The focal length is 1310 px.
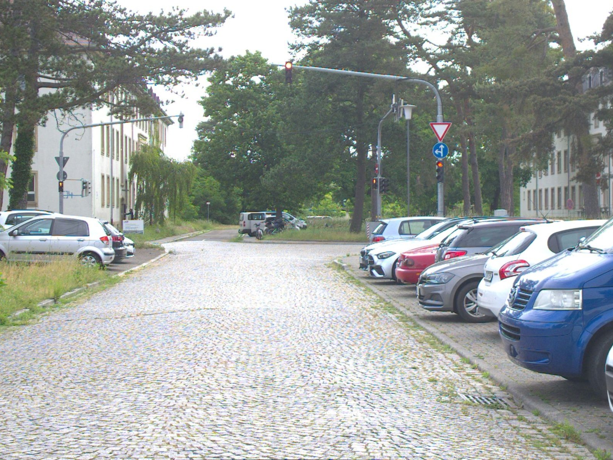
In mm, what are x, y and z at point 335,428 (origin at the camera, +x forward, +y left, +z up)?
(9750, -217, -1464)

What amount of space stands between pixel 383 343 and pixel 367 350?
106 centimetres

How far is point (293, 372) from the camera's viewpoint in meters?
12.8

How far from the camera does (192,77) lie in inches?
2024

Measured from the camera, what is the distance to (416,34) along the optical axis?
255 feet

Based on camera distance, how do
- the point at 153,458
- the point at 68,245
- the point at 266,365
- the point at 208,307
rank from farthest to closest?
1. the point at 68,245
2. the point at 208,307
3. the point at 266,365
4. the point at 153,458

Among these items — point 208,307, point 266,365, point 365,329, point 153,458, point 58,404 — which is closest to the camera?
point 153,458

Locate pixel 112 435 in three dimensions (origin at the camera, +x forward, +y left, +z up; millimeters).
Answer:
(9100, 1346, -1419)

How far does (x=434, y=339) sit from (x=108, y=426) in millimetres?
8284

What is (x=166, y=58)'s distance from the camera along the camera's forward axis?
51.1 metres

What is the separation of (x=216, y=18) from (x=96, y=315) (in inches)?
1387

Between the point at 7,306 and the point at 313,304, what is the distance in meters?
5.65

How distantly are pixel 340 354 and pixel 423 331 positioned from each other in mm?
4067

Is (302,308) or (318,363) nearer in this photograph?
(318,363)

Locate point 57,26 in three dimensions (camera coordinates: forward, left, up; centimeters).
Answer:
(5539, 1054, 856)

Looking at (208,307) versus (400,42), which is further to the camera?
(400,42)

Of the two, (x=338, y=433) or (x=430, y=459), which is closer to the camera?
(x=430, y=459)

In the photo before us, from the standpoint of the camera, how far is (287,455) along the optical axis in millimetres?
8384

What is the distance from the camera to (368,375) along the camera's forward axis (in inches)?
501

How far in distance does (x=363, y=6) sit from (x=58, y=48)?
30287mm

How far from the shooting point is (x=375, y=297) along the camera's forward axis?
25520mm

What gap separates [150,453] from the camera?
27.5 feet

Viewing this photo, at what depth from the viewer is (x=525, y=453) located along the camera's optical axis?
9.07 meters
